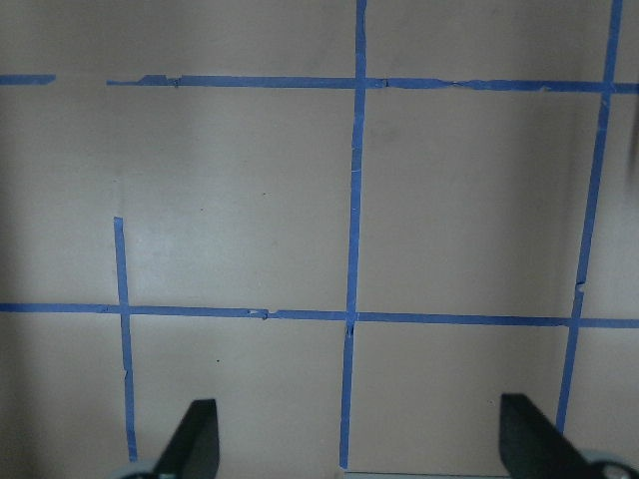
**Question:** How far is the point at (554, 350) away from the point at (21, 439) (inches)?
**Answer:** About 24.3 in, straight-line.

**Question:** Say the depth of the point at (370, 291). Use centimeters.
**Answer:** Depth: 49.4 cm.

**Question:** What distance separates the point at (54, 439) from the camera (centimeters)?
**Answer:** 54.1 cm.

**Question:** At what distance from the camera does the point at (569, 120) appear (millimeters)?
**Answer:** 454 mm, roughly.

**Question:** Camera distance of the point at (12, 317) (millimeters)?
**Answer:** The point at (12, 317) sits about 511 mm away.

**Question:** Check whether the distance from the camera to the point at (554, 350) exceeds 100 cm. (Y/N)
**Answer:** N

